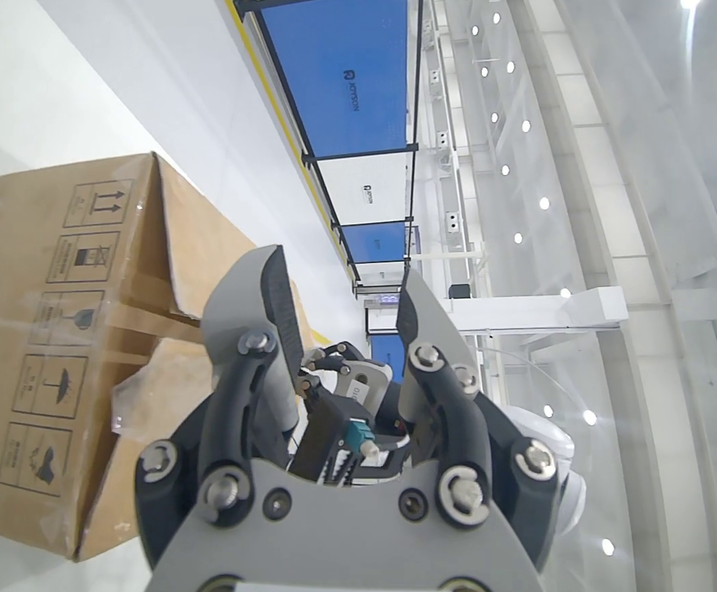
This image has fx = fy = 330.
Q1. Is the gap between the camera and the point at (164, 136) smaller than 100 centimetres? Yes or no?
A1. no

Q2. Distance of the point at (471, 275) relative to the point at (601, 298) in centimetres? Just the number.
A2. 266

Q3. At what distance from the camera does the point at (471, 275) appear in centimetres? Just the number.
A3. 703

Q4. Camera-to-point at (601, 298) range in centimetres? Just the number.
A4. 463

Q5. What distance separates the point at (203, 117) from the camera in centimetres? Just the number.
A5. 150

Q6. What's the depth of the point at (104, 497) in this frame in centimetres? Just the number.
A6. 16

